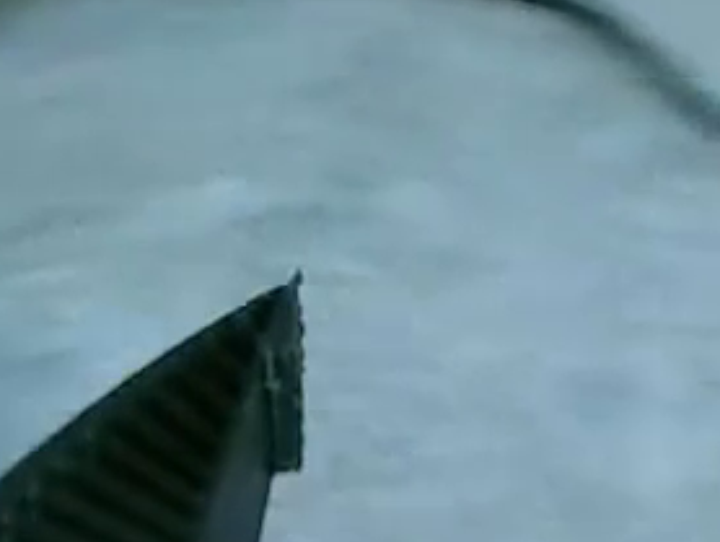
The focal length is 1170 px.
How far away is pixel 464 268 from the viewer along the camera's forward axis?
0.665ft

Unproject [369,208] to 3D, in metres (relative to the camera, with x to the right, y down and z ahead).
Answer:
(0.002, -0.011, 0.199)

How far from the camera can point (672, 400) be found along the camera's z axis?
0.211 m

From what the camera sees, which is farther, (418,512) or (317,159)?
(418,512)

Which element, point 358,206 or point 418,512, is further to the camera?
point 418,512

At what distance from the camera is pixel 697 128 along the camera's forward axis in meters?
0.189

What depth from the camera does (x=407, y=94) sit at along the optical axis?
19.0 cm

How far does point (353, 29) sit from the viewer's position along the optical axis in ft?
0.610

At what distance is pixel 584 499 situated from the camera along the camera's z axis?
22.1 centimetres

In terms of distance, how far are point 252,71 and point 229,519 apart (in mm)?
100

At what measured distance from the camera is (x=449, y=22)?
184 millimetres

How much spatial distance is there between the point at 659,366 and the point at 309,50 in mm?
83

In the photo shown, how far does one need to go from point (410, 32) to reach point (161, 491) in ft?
0.341

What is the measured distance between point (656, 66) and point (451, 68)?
3.3 cm

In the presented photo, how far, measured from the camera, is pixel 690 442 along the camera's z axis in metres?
0.214

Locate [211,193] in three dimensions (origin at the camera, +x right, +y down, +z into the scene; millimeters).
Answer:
(-26, -13, 200)

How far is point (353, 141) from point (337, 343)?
3.8 centimetres

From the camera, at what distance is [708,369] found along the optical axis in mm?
208

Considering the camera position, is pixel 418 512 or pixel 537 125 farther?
pixel 418 512

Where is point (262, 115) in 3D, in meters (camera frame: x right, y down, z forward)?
(-0.016, -0.026, 0.193)
